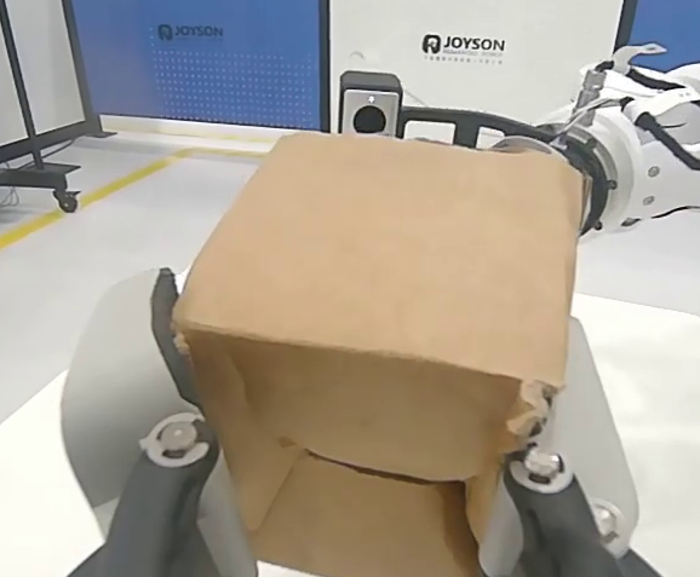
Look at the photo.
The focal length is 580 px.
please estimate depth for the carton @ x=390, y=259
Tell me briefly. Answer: The depth is 111 mm.
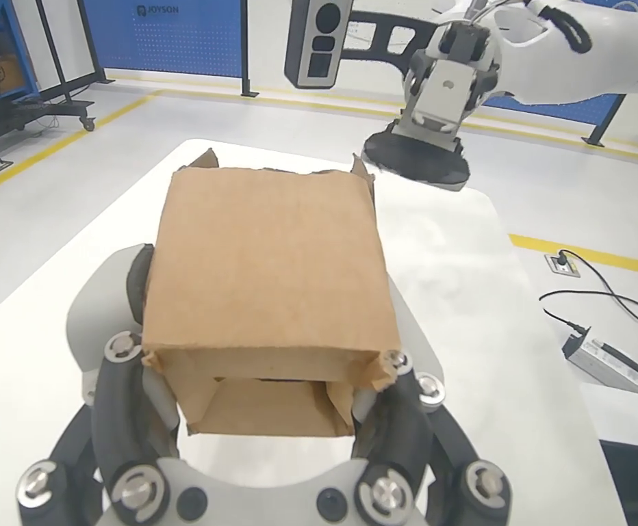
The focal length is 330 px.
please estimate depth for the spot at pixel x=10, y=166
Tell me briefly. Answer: The depth is 1603 mm.
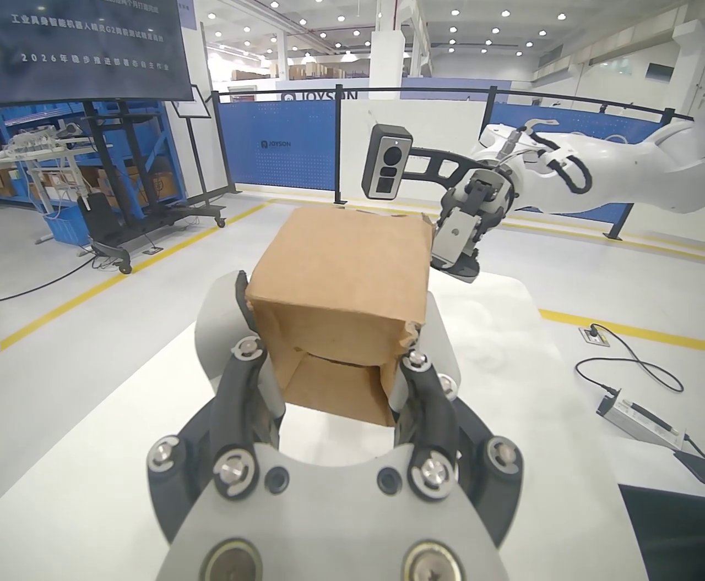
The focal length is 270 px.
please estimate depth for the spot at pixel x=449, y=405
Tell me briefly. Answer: The depth is 77 mm.
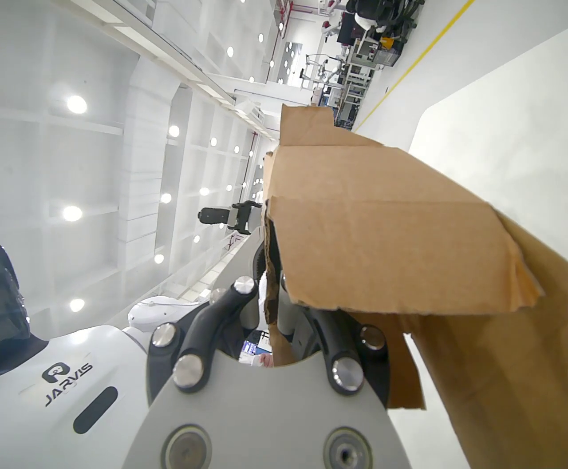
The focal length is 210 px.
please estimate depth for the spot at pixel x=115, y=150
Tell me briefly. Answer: The depth is 3458 mm.
